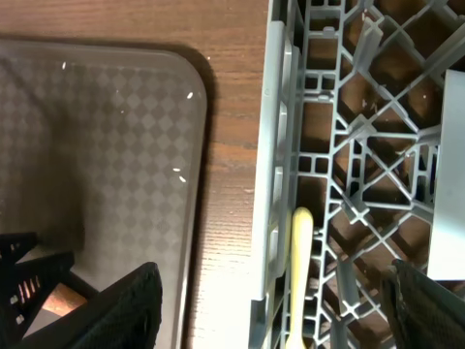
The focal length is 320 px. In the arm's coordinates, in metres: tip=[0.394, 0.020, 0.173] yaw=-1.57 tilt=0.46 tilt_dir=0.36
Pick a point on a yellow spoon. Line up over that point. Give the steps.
Yellow spoon: pixel (302, 217)
Going straight down, the gripper lands at: (302, 219)
Gap right in the image ~ 0.000 m
Gap up in the image ~ 0.001 m
Image right, in the arm's axes = (cos(yaw), sin(yaw)) = (cos(-1.57), sin(-1.57)) = (0.001, -1.000)
Image up, in the arm's axes = (-sin(yaw), cos(yaw)) = (1.000, 0.001)
Move = gap right * image right + gap up * image up = 0.000 * (0.001, -1.000) + 0.001 * (1.000, 0.001) = (0.001, 0.000) m
Target = tip + move = (0.394, 0.020) + (0.001, 0.000) = (0.395, 0.020) m
Distance to move = sqrt(0.001**2 + 0.000**2) = 0.001 m
Already lined up (within 0.02 m)? 0.001 < 0.02, so yes
